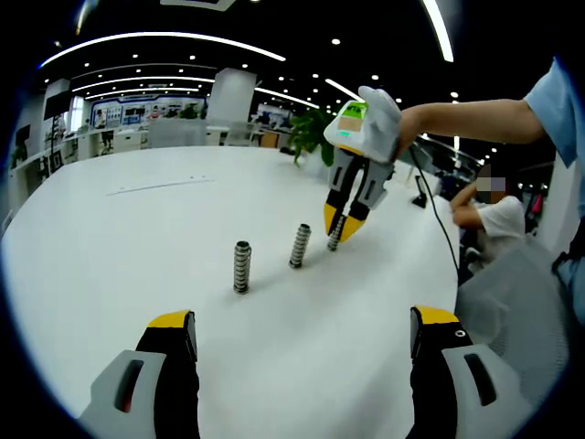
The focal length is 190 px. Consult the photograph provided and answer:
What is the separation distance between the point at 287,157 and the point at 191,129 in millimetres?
767

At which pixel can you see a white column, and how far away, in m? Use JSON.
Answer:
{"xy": [230, 96], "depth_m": 4.155}

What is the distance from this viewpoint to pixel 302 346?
0.148 meters

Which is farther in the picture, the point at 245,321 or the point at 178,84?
the point at 178,84

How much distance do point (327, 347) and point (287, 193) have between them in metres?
0.395

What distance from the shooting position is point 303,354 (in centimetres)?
14.0

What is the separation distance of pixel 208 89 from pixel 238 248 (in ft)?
22.083

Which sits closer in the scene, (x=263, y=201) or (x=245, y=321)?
(x=245, y=321)

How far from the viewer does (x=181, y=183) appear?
41.0 cm

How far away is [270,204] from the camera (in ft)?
1.342

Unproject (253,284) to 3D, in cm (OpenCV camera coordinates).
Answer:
(-5.2, 7.0, 20.3)

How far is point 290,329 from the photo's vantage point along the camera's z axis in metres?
0.162

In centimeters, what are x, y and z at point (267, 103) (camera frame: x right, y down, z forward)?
(-104.8, -377.4, 532.9)

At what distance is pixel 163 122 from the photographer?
0.940m

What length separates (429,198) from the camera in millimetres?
1068

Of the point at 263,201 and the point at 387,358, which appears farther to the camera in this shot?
the point at 263,201

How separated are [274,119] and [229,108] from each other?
5.413 ft

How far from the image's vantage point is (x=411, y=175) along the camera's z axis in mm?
1270
